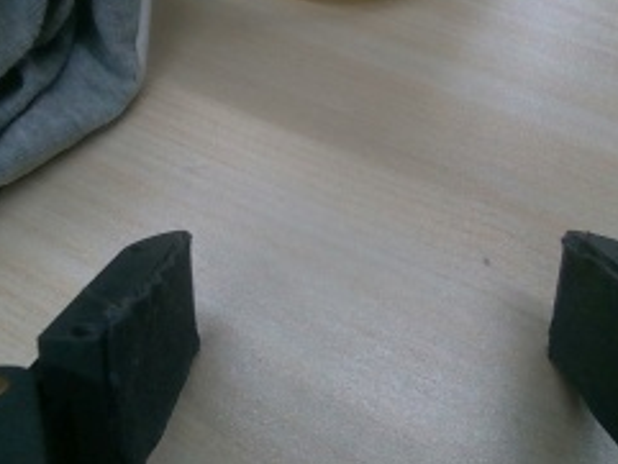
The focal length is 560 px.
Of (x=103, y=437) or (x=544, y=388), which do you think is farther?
(x=544, y=388)

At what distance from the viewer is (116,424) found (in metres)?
0.066

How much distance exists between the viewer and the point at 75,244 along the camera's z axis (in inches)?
4.69

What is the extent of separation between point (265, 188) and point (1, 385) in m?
0.072

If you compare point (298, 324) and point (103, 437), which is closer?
point (103, 437)

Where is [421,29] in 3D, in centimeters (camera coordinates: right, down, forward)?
(3.0, -5.4, 14.7)

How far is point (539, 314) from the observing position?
10.8 centimetres

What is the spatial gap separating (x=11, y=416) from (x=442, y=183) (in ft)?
0.310

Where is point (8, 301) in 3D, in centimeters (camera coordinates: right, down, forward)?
(-6.0, 1.4, 11.3)

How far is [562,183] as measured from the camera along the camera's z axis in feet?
0.404

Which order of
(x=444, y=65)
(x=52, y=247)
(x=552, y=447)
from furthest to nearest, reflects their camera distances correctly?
1. (x=444, y=65)
2. (x=52, y=247)
3. (x=552, y=447)

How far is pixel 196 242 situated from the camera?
119 mm

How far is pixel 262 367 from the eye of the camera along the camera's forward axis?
105 mm

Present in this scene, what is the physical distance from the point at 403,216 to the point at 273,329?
3.7cm

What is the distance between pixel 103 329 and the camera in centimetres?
6.4

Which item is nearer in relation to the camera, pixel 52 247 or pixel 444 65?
pixel 52 247

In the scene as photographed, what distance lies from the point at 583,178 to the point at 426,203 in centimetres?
3.7

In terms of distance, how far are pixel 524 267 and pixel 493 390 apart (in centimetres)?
2.7

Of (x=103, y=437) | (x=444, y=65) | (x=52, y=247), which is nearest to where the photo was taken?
(x=103, y=437)

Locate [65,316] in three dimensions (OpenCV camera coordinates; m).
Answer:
(-0.029, 0.010, 0.068)

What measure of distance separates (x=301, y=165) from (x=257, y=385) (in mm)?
50

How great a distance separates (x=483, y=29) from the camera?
0.147 metres

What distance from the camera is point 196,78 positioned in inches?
5.56
